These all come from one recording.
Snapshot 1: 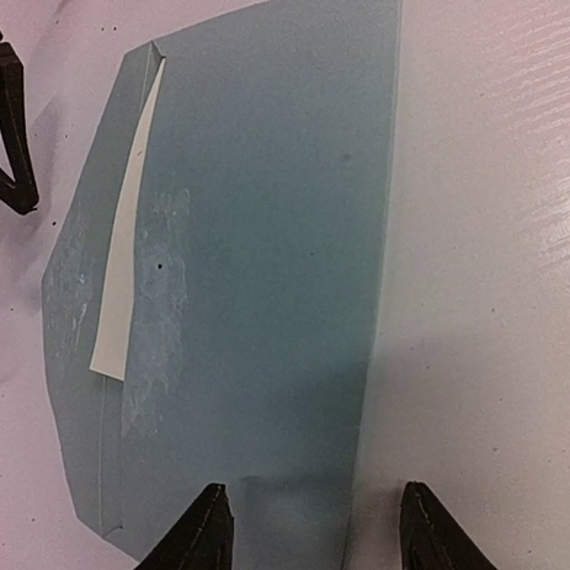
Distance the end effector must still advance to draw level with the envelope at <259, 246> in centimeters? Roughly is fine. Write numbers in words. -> Five centimetres.
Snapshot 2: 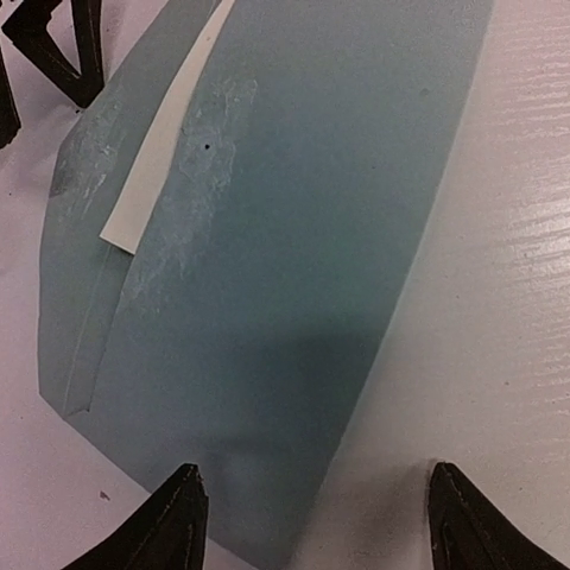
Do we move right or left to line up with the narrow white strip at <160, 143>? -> Left.
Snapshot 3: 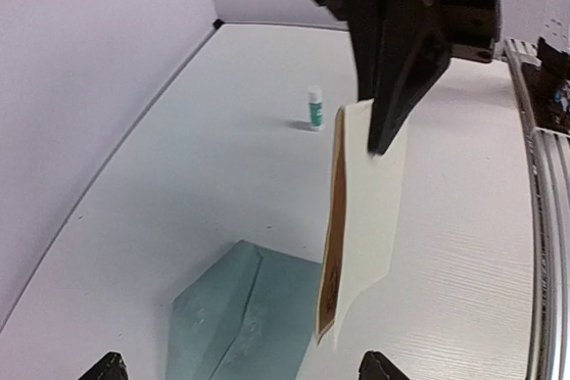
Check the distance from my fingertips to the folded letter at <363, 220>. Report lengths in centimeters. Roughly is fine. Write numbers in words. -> Eleven centimetres.
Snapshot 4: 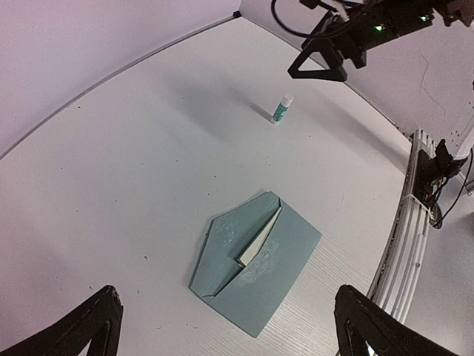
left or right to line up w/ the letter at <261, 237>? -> Right.
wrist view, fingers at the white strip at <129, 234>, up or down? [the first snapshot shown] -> Up.
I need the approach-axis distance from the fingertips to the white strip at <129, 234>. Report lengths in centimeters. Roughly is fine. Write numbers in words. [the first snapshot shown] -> Eight centimetres.
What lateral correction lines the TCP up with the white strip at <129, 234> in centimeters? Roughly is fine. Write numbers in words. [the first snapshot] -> Left: seven centimetres.
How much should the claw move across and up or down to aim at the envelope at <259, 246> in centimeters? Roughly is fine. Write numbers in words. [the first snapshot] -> Left: two centimetres, up: five centimetres.
